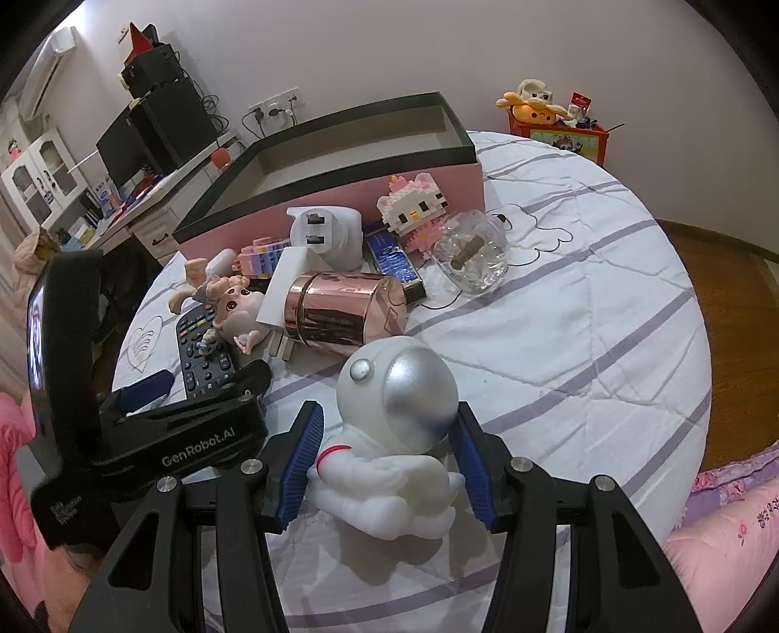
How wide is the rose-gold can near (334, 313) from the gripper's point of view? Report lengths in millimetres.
41 millimetres
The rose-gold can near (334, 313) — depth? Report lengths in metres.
0.139 metres
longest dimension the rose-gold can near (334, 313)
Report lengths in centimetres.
6.5 centimetres
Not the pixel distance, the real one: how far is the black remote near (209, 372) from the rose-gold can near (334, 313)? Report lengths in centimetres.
10.5 centimetres
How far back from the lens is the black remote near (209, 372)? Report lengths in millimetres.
174 millimetres
